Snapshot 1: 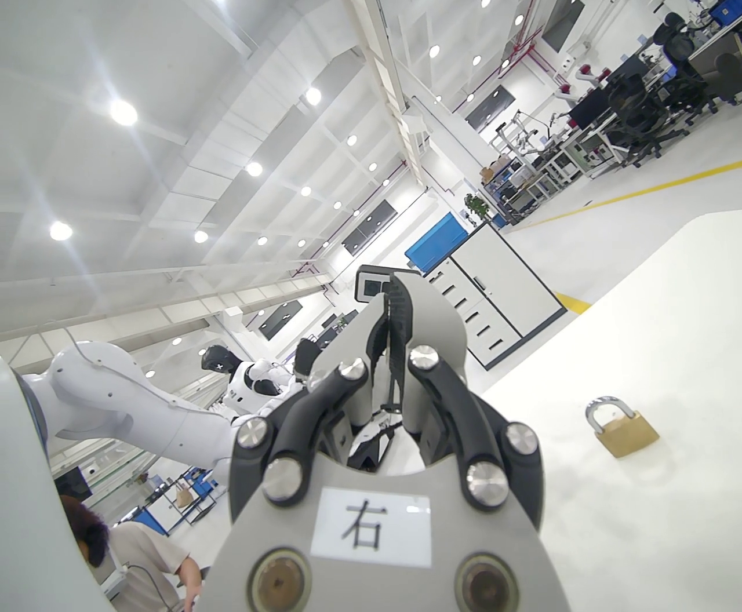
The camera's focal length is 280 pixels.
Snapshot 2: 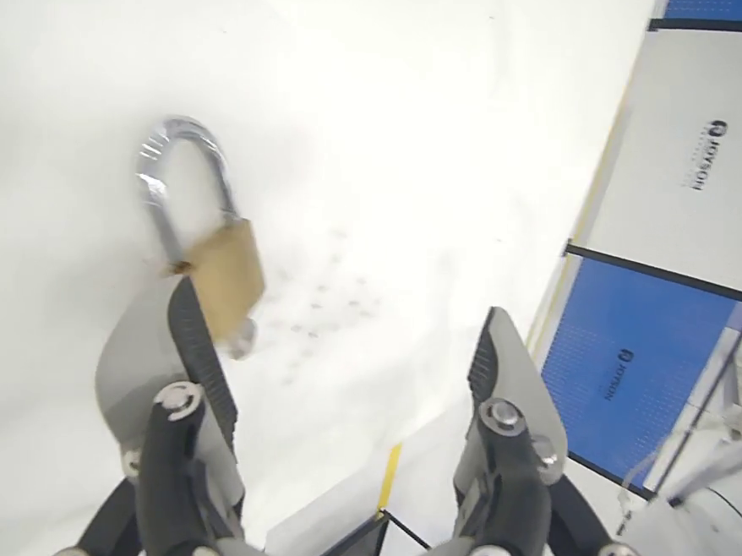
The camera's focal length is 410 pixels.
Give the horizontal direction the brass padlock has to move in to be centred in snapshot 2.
right
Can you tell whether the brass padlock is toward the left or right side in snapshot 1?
right
